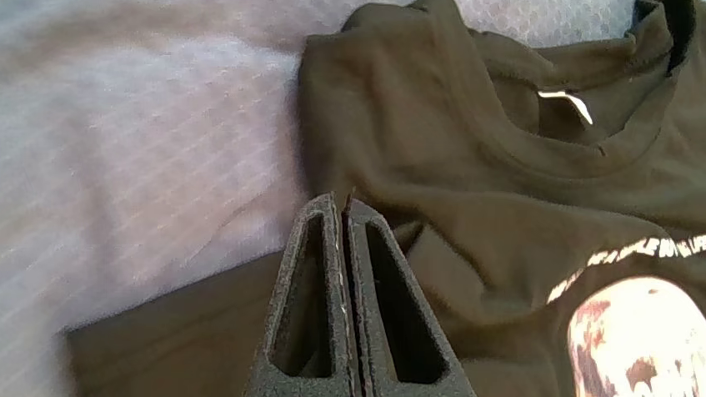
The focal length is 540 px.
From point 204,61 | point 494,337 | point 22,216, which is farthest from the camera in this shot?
point 494,337

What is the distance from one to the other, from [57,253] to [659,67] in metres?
0.307

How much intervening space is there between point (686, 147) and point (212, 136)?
0.261m

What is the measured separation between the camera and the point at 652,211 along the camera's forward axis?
11.34 inches

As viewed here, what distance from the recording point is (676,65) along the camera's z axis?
30.9cm

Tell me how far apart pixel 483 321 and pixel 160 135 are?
14.0 centimetres

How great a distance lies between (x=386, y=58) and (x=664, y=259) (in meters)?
0.195

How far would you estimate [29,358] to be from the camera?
14.4 cm

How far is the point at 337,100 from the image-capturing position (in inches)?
7.73

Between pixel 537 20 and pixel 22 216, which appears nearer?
pixel 22 216

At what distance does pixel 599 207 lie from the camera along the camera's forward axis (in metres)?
0.271

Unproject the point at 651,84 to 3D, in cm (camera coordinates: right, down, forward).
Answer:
(15.5, -5.9, 30.6)

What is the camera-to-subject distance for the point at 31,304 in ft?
0.475

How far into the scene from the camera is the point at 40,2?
150 mm

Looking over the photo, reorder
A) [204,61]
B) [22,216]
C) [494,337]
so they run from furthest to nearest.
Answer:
[494,337]
[204,61]
[22,216]

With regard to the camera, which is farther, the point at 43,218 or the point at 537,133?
the point at 537,133

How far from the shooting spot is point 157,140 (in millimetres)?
169

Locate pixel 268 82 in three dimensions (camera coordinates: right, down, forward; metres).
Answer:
(-0.031, -0.042, 0.195)

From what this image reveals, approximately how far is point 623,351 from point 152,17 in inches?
10.53

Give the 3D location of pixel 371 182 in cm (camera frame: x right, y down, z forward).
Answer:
(0.6, -0.6, 19.5)

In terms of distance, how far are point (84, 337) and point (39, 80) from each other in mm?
77

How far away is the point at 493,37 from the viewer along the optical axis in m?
0.248
